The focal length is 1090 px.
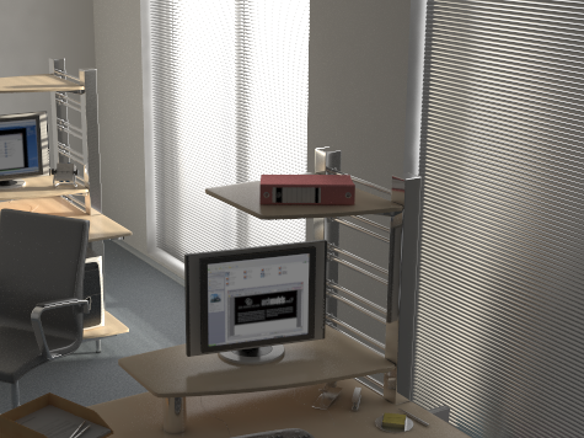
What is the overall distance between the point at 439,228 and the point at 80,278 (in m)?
1.67

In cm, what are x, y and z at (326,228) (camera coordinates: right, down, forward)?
(13, 4, 416)

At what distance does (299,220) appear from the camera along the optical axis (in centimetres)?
607

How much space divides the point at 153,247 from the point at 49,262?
2.68 meters

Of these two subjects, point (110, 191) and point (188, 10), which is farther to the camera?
point (110, 191)

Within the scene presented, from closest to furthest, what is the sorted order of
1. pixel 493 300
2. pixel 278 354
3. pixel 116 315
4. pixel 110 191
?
pixel 278 354
pixel 493 300
pixel 116 315
pixel 110 191

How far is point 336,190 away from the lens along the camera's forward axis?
12.1 ft

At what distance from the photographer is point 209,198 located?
6885mm

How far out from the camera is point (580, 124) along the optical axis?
4248mm

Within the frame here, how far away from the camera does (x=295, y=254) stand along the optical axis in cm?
383

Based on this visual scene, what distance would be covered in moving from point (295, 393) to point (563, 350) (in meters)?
1.19

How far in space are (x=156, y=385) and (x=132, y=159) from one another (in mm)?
4161

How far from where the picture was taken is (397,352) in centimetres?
388

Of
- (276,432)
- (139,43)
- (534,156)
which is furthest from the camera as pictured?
(139,43)

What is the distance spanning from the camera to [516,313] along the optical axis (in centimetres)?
469

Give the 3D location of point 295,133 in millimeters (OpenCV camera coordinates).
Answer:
(17, -463, 5927)

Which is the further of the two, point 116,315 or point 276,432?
point 116,315

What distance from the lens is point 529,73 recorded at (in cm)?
443

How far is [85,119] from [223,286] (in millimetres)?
2557

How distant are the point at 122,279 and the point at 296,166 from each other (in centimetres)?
187

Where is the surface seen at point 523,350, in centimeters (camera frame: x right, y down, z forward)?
(98, 56, 470)

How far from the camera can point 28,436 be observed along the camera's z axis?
346cm

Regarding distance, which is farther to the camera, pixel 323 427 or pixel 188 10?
pixel 188 10
